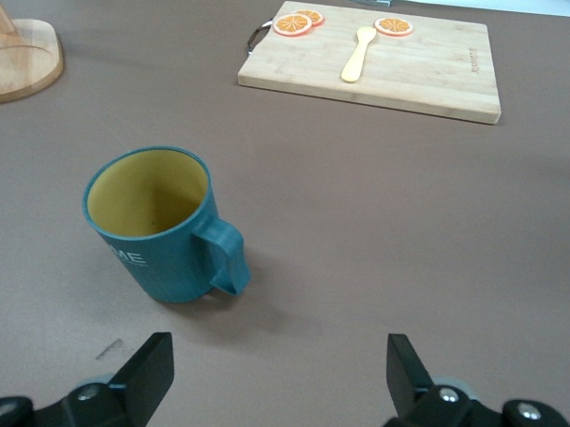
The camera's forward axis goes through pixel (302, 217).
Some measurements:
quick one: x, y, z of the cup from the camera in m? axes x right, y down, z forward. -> -0.123, -0.013, 0.290
